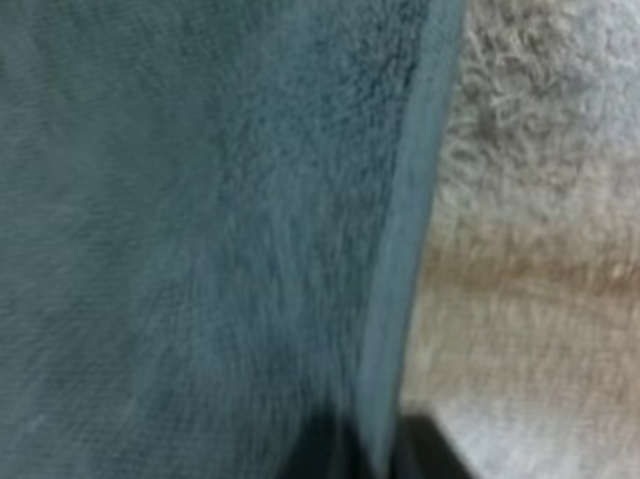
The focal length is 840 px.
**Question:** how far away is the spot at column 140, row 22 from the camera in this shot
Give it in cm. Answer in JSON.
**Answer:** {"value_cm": 16.6}

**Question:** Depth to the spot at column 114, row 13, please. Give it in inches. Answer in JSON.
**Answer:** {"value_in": 6.6}

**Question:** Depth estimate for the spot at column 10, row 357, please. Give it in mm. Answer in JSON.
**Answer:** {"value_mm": 157}

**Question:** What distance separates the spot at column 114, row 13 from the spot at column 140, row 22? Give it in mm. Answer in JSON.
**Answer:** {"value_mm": 6}

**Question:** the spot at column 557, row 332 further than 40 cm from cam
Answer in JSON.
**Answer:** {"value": false}

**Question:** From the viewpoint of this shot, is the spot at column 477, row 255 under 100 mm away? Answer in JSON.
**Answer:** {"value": false}

